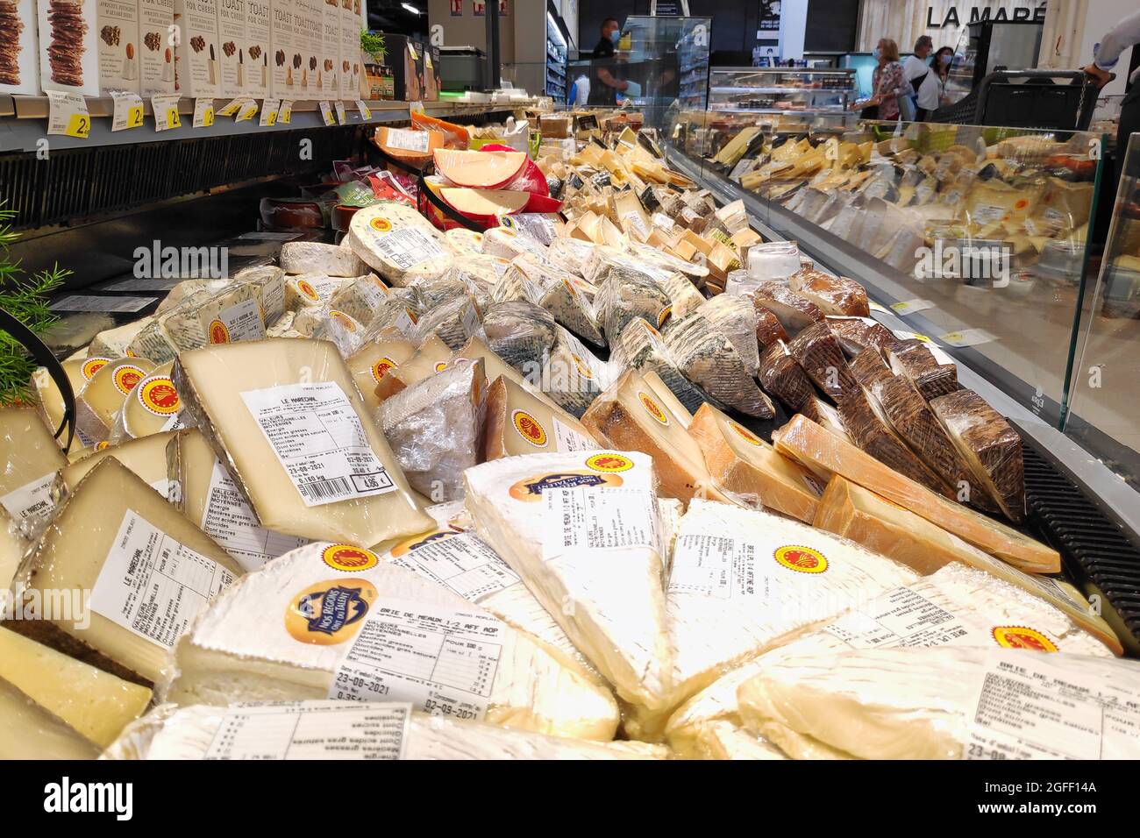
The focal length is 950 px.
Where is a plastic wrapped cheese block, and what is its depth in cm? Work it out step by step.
Location: (345, 733)
Opposite edges: (131, 728), (665, 751)
Size in pixels = √((665 - 131)² + (751 - 728)²) = 534 px
True size ≈ 16.9 cm
Depth = focal length · true size / size in pixels = 950 · 16.9 / 534 = 30.1 cm
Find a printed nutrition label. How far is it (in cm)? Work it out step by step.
Location: (310, 731)
Opposite edges: (164, 754), (406, 728)
Size in pixels = √((406 - 164)² + (754 - 728)²) = 243 px
True size ≈ 7.6 cm
Depth = focal length · true size / size in pixels = 950 · 7.6 / 243 = 29.7 cm
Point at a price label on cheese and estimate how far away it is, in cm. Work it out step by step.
Location: (422, 659)
Opposite edges: (342, 659), (500, 656)
Size in pixels = √((500 - 342)² + (659 - 656)²) = 158 px
True size ≈ 5.6 cm
Depth = focal length · true size / size in pixels = 950 · 5.6 / 158 = 33.7 cm
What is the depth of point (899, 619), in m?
0.384
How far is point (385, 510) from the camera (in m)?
0.450
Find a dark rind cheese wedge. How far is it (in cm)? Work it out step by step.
Location: (986, 447)
Opposite edges: (953, 393), (1024, 519)
Size in pixels = √((1024 - 953)² + (519 - 393)²) = 145 px
True size ≈ 8.4 cm
Depth = focal length · true size / size in pixels = 950 · 8.4 / 145 = 55.0 cm
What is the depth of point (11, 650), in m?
0.345
